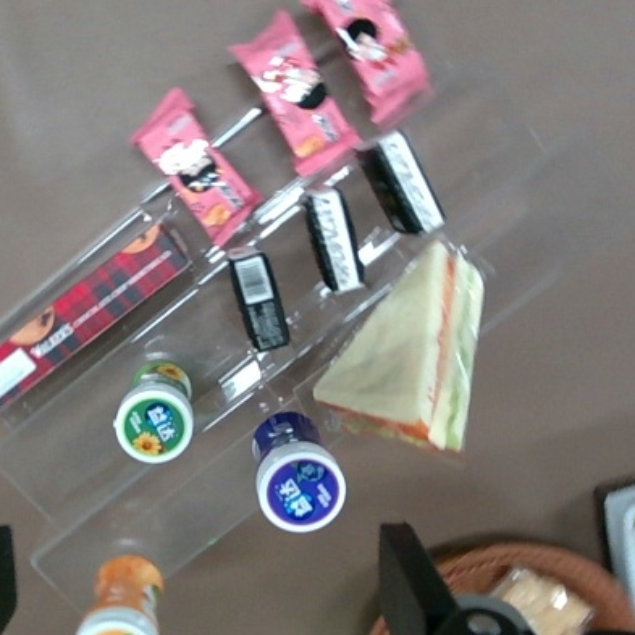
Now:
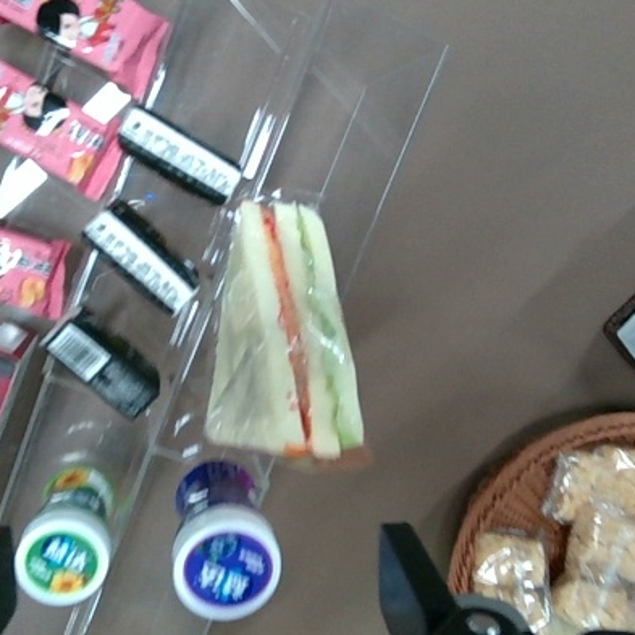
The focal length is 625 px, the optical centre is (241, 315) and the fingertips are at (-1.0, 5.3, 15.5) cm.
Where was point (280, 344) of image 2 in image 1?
[433, 352]
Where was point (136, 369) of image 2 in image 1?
[281, 317]
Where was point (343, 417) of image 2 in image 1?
[455, 425]
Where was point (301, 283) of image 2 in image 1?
[457, 320]
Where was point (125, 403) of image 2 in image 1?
[261, 336]
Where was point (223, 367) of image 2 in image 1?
[363, 349]
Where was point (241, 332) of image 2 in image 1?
[399, 330]
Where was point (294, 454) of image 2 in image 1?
[418, 430]
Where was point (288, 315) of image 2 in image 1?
[444, 336]
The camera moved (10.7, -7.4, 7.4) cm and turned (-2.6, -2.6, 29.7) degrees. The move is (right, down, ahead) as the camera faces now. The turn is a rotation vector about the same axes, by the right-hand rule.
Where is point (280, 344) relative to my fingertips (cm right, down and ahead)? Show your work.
Same point in image 1: (433, 352)
Lens distortion: small
Without the rotation = (433, 352) rotated by (2.6, 2.6, -29.7) degrees = (449, 216)
Parallax in x = 449 - 280 = 169 px
Pixels from centre = 449 - 241 = 208 px
Depth = (focal length × move right - pixels from centre × move ahead) / parallax = (625 × 10.7 - 208 × 7.4) / 169 = (6687.5 - 1539.2) / 169 = 5148.3 / 169 = 30.5 cm
Right of the camera = (x - centre x) × depth / focal length = (280 - 241) × 30.5 / 625 = 1.9 cm
Down from the camera = (y - centre y) × depth / focal length = (344 - 315) × 30.5 / 625 = 1.4 cm
Offset = (right, down, depth) - fingertips = (1.9, 1.4, 30.5) - (-1.0, 5.3, 15.5) = (2.9, -3.9, 15.0) cm
Would the fingertips close on that exact spot? no
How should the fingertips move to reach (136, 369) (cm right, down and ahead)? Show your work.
Same point in image 1: (281, 317)
Lens distortion: small
Without the rotation = (281, 317) rotated by (2.6, 2.6, -29.7) degrees = (297, 262)
Parallax in x = 297 - 136 = 161 px
Pixels from centre = 297 - 241 = 56 px
Depth = (focal length × move right - pixels from centre × move ahead) / parallax = (625 × 10.7 - 56 × 7.4) / 161 = (6687.5 - 414.4) / 161 = 6273.1 / 161 = 39.0 cm
Right of the camera = (x - centre x) × depth / focal length = (136 - 241) × 39.0 / 625 = -6.6 cm
Down from the camera = (y - centre y) × depth / focal length = (369 - 315) × 39.0 / 625 = 3.4 cm
Offset = (right, down, depth) - fingertips = (-6.6, 3.4, 39.0) - (-1.0, 5.3, 15.5) = (-5.6, -1.9, 23.5) cm
Would the fingertips close on that exact spot? no
